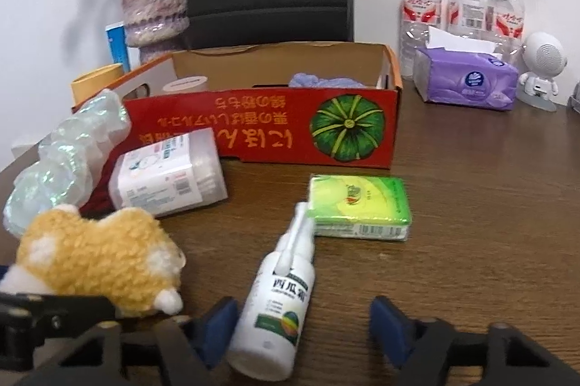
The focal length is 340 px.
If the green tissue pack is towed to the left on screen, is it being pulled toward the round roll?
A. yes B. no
A.
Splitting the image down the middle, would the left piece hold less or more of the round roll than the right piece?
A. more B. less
A.
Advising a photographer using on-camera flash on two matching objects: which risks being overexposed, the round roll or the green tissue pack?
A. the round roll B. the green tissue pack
B.
